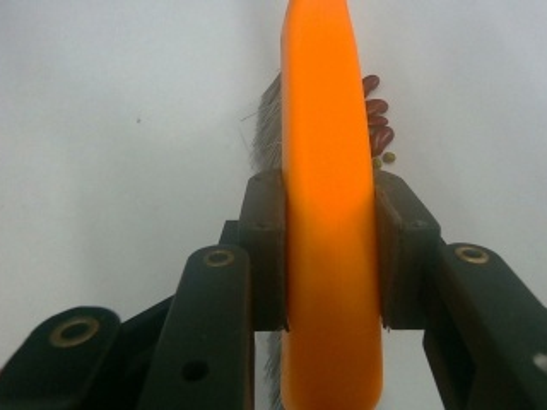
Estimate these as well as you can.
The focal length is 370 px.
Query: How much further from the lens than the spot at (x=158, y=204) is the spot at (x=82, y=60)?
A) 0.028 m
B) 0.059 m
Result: A
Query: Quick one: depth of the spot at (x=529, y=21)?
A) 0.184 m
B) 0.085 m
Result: A
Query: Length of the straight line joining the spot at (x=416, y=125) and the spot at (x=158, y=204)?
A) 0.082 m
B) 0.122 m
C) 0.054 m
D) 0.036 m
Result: B
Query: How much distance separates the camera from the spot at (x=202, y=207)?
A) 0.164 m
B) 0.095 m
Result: A
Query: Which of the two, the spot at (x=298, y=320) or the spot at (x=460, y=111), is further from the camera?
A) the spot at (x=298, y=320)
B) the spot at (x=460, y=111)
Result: B
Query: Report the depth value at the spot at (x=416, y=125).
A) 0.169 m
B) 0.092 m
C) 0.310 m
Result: A
